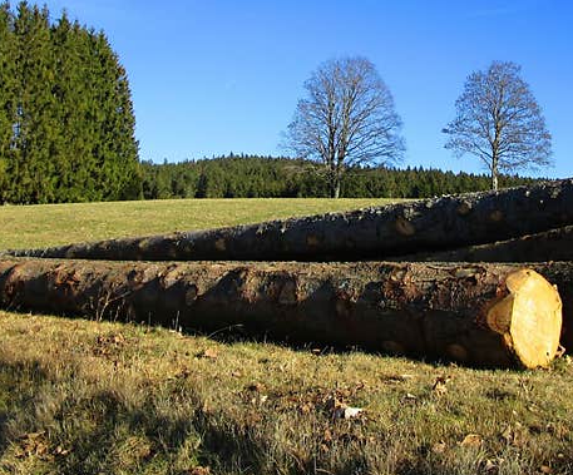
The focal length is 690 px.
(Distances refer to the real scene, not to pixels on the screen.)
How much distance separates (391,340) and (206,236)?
15.5 feet

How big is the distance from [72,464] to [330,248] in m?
5.37

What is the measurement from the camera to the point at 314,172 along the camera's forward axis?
52858 mm

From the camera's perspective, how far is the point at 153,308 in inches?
341

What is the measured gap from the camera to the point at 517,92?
145 feet

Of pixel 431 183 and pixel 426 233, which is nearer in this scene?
pixel 426 233

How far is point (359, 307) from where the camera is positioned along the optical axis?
6792mm

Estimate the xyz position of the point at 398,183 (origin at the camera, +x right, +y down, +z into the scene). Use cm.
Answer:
(1060, -517, 6513)

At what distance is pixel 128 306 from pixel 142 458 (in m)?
4.76

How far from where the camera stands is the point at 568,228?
7774 mm

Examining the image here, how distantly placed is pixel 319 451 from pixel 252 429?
1.58 feet

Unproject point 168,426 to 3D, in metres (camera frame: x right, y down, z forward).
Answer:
(-0.73, 1.17, 4.53)

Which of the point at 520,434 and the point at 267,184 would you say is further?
the point at 267,184

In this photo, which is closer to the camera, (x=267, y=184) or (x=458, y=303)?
(x=458, y=303)

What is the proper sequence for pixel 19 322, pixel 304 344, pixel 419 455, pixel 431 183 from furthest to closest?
pixel 431 183 > pixel 19 322 > pixel 304 344 > pixel 419 455

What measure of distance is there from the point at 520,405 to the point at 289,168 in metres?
50.9

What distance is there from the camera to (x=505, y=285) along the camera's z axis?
19.9 feet

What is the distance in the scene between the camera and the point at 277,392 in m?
5.11

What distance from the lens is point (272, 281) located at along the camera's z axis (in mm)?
7586

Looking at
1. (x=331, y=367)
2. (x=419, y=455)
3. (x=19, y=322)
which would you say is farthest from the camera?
(x=19, y=322)

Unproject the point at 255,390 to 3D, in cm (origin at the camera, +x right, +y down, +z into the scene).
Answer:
(-22, 109, 519)

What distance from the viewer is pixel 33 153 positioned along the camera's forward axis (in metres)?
41.1

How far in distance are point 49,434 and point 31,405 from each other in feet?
1.52
